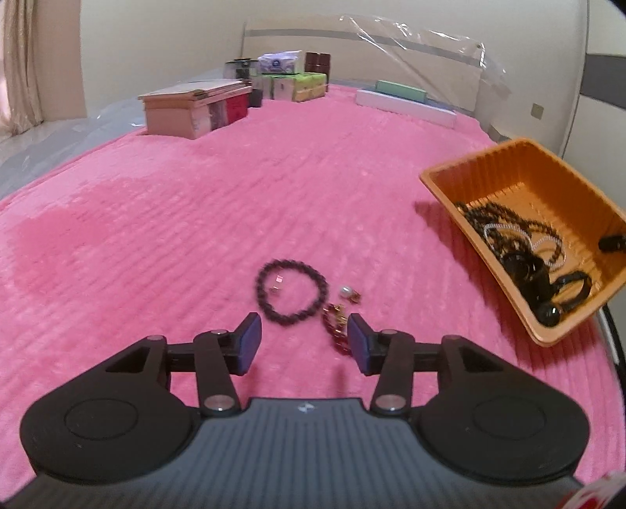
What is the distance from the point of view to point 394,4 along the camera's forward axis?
1.239 meters

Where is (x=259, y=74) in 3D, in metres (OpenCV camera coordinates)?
(-0.157, -0.583, 0.842)

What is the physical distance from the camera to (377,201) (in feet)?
1.200

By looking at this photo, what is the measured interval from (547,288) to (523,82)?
1826 mm

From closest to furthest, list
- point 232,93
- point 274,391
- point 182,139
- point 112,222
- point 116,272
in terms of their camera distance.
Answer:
point 274,391 → point 116,272 → point 112,222 → point 182,139 → point 232,93

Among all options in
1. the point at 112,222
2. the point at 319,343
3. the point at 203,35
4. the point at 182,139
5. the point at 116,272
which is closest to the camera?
the point at 319,343

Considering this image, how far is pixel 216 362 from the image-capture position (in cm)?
7.8

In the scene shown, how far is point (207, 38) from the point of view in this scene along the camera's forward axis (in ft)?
4.379

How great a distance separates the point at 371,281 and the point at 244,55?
2051mm

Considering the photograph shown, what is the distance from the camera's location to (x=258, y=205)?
1.096 ft

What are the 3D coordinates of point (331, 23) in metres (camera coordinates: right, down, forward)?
(0.156, -1.403, 1.418)

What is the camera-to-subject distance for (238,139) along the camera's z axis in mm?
528

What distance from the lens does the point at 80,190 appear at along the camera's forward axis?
35.5 centimetres

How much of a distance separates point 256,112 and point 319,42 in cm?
124.8

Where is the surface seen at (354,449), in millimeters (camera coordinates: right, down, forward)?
(9, 38, 46)

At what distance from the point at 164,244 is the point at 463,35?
1.899 m

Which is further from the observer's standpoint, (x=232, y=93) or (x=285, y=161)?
(x=232, y=93)

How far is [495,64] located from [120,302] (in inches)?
77.83

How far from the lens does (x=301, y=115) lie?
27.66 inches

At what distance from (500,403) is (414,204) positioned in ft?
1.131

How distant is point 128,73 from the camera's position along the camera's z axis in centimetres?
96.8

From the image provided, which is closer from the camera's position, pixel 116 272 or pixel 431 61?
pixel 116 272

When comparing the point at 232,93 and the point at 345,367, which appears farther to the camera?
the point at 232,93
